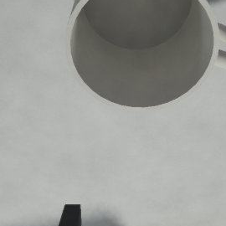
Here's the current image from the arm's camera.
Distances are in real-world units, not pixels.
how far between the point at column 195, row 214 and the point at column 48, row 98

It's about 7.4 in.

I'm trying to figure out if the point at column 87, row 88 or the point at column 169, row 110 is closer to the camera. Which?

The point at column 87, row 88.

the depth at the point at column 189, row 123?

It's 13.5 in away.

Looking at this photo, is the point at column 14, row 160 or the point at column 188, row 7 farther from where the picture was taken?

It's the point at column 14, row 160.

What's the distance to the point at column 48, row 98 from the camera position?

Around 13.0 in.

Find the depth of the point at column 195, row 214.

16.0 in or so.

